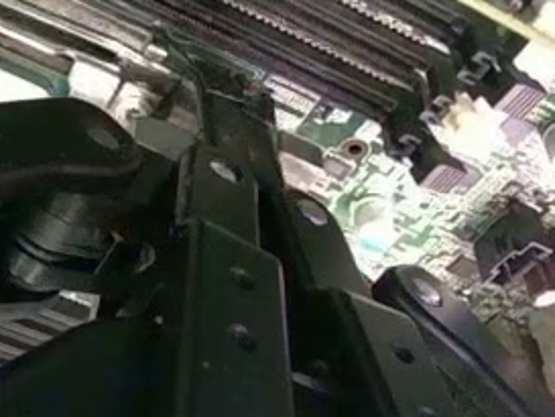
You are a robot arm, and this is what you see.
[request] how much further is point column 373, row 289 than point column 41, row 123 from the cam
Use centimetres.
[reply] 2.1 cm
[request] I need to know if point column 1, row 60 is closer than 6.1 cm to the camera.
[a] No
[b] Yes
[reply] a
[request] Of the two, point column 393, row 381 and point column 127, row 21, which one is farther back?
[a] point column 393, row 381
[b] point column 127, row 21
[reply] b
